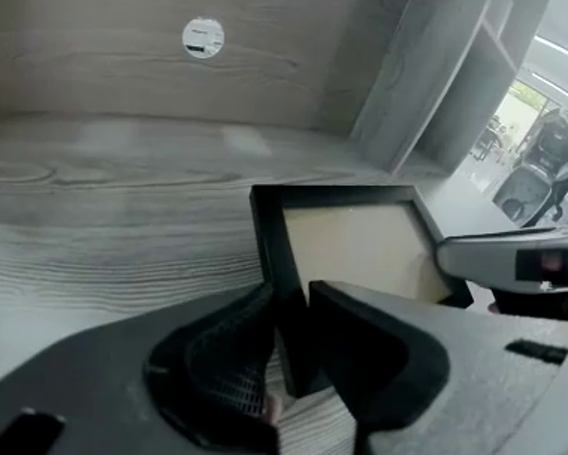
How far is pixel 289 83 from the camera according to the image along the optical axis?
0.956 feet

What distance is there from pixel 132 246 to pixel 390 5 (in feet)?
1.500

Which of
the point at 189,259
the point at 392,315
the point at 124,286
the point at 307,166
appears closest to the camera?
the point at 392,315

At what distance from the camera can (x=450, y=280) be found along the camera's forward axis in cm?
15.0

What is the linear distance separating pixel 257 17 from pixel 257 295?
0.304 meters

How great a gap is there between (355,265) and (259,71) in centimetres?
28.0

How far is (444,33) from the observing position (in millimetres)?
201

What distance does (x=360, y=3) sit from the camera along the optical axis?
0.215m

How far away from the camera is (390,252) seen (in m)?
0.144

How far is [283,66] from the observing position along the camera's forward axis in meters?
0.267

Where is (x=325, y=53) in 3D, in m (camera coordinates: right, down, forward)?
(0.063, -0.256, 0.268)

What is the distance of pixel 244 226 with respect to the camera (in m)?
0.196

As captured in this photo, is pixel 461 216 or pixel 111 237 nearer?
pixel 111 237

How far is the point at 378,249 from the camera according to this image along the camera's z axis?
142mm

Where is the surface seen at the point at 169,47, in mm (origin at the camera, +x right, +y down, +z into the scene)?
(-142, -208, 197)

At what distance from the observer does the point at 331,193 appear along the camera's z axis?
0.140 metres

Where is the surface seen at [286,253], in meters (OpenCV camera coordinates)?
(0.001, 0.014, 0.122)

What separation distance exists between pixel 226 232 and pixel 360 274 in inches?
4.30

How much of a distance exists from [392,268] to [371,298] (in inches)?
2.49

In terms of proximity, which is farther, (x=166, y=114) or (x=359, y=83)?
(x=359, y=83)

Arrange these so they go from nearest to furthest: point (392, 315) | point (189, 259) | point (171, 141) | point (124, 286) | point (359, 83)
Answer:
point (392, 315), point (124, 286), point (189, 259), point (171, 141), point (359, 83)

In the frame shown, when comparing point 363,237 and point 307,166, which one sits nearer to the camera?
point 363,237

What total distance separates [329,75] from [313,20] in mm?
94
